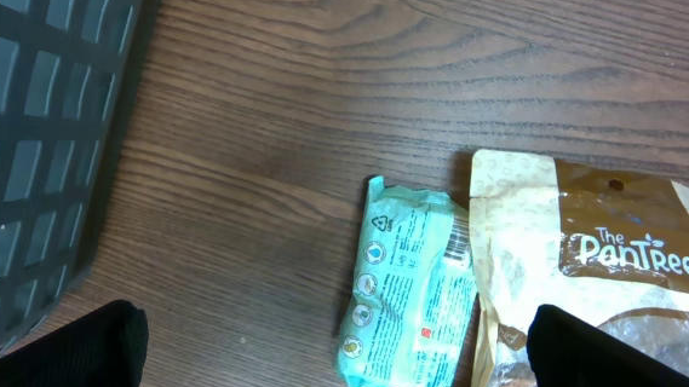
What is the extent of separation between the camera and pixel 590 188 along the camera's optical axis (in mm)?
210

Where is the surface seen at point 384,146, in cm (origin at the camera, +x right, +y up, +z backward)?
(2.5, 2.9, -24.7)

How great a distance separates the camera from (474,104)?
24.2 centimetres

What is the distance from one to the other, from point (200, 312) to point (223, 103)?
0.140 meters

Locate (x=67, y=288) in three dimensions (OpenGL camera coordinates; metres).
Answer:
(-0.165, -0.057, -0.228)

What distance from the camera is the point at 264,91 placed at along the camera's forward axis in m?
0.246

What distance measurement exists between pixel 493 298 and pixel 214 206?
0.180 m

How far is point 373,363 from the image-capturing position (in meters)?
0.227

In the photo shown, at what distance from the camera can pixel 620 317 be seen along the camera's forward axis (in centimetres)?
21.1

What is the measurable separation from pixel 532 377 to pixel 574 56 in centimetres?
19.3

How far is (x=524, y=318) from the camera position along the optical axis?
0.222 meters

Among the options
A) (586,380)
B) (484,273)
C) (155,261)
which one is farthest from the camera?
(155,261)

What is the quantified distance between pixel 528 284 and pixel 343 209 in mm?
113

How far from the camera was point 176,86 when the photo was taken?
0.811 feet

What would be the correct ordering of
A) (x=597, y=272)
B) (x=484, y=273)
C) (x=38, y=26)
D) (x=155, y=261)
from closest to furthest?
1. (x=38, y=26)
2. (x=597, y=272)
3. (x=484, y=273)
4. (x=155, y=261)

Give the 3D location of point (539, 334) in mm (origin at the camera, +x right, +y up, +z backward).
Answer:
(45, -33, -93)

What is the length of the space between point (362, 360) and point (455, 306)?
0.062 meters

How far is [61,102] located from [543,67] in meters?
0.257

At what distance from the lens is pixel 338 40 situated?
0.791 ft

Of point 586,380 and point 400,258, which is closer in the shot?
point 586,380

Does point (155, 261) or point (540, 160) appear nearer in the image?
point (540, 160)

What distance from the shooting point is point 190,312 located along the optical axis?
0.263 metres

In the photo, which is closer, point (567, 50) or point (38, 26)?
point (38, 26)
